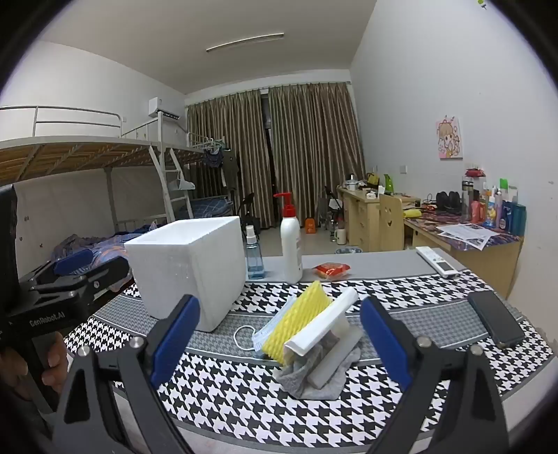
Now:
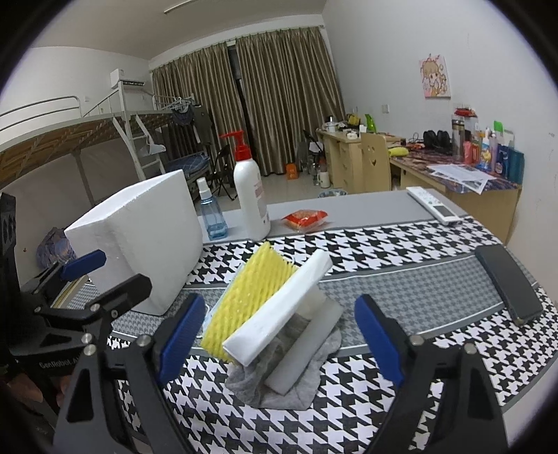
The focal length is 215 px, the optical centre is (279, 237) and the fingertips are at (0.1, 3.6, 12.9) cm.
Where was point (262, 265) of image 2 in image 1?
[313, 295]
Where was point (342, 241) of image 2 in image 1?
[361, 289]
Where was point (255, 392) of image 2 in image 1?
[301, 383]
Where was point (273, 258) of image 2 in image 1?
[320, 292]
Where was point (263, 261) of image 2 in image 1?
[315, 292]
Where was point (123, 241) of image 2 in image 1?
[196, 265]
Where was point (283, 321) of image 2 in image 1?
[324, 332]
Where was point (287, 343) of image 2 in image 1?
[323, 352]
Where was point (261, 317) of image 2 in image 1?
[309, 329]
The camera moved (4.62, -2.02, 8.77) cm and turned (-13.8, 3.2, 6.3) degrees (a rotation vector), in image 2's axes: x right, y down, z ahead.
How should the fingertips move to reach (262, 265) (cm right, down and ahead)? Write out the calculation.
Same point in image 1: (313, 295)
Lens distortion: small
With the camera's turn undone = (313, 295) rotated by (13.8, -3.2, -6.3) degrees = (303, 238)
Disparity in x = 303 - 262 = 41 px
Pixels from centre = 303 - 279 = 24 px
Depth = (focal length * move right - pixels from centre * move ahead) / disparity = (215 * 4.62 - 24 * 8.77) / 41 = (993.3 - 210.48) / 41 = 782.82 / 41 = 19.1 cm
Right of the camera = (x - centre x) * depth / focal length = (262 - 279) * 19.1 / 215 = -1.5 cm
Down from the camera = (y - centre y) * depth / focal length = (265 - 237) * 19.1 / 215 = 2.5 cm
From the fingertips = (right, down, depth) - fingertips = (-1.5, 2.5, 19.1) - (0.1, 3.6, 12.9) = (-1.6, -1.1, 6.2) cm
Between the fingers? no
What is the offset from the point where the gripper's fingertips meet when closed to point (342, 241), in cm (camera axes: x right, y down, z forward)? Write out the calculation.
Same point in image 1: (361, 289)
Lens distortion: too large to triangulate
Estimated depth: about 34.8 cm
Right of the camera: about 10.6 cm
Down from the camera: about 0.7 cm
From the fingertips = (right, down, depth) - fingertips = (10.6, 0.7, 34.8) - (0.1, 3.6, 12.9) = (10.5, -2.9, 21.9) cm
Between the fingers? no
